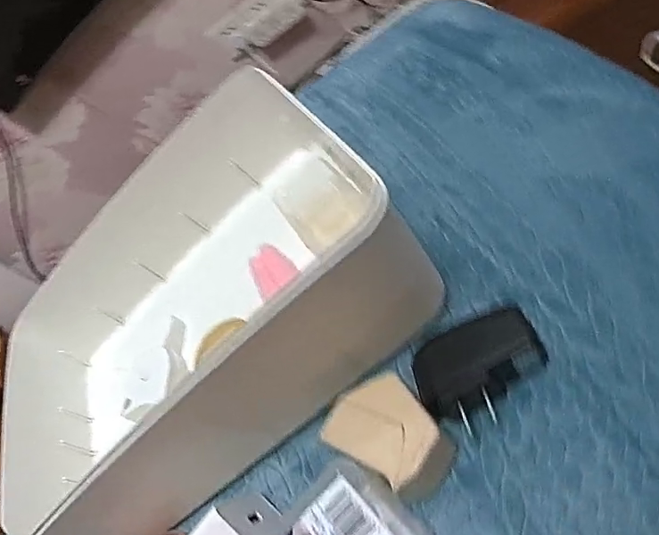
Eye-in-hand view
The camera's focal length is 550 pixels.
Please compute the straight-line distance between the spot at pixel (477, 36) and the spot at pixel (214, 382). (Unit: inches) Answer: 13.7 in
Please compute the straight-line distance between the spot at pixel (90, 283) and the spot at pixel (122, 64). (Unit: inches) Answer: 32.6 in
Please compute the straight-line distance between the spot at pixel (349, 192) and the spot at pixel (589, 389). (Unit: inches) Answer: 8.5 in
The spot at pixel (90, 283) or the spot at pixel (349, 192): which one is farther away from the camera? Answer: the spot at pixel (90, 283)
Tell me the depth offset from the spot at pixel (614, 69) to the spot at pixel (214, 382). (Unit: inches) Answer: -3.0 in
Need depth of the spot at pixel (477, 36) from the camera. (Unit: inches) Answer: 16.3 in
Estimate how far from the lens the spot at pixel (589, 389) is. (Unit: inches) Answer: 8.6 in
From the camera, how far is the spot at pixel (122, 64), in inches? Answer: 42.8 in
